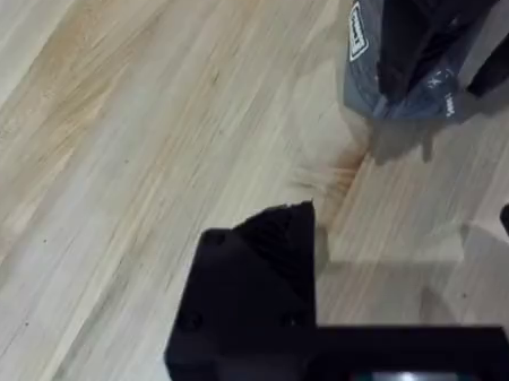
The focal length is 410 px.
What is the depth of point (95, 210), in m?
0.33
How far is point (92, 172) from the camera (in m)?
0.34
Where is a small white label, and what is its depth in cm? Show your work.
Location: (357, 40)
Opposite edges: (359, 3), (359, 55)
Size in the image = 55 - 3 = 52 px
Actual size ≈ 3.9 cm
Distance = focal length * actual size / size in the image = 410 * 3.9 / 52 = 30.8 cm
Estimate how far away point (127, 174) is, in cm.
33.9
